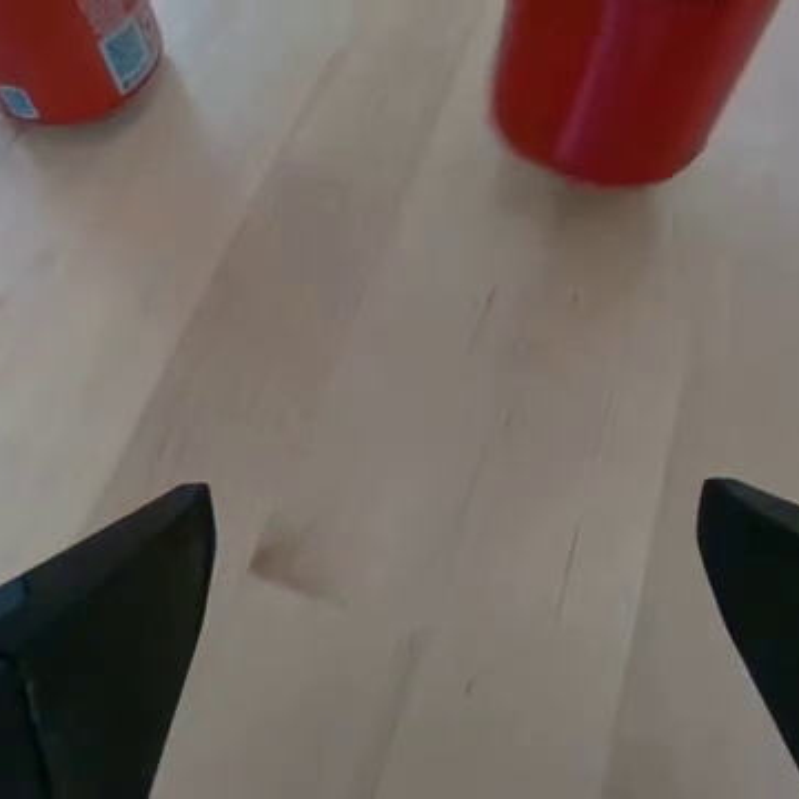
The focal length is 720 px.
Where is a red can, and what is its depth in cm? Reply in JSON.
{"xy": [618, 67], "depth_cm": 17.1}
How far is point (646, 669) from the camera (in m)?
0.165
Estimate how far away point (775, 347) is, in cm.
19.8
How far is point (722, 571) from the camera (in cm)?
9.9
